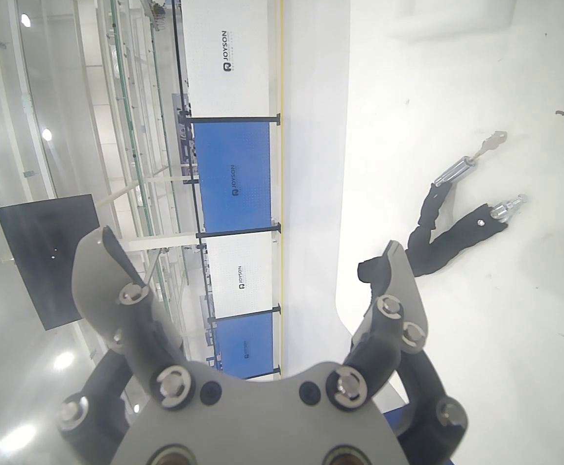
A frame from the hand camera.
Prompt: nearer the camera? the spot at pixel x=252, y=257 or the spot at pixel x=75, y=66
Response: spot at pixel x=252, y=257

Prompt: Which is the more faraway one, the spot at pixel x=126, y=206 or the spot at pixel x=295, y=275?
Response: spot at pixel x=126, y=206

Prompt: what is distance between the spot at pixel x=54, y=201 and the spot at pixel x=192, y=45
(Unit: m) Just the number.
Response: 2.31

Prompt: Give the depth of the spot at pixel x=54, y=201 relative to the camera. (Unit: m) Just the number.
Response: 2.36

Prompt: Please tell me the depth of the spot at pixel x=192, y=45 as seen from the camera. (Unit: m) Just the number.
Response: 2.33

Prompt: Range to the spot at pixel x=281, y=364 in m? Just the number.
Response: 4.12

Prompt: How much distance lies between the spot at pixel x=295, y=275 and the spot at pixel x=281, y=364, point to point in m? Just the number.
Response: 2.16

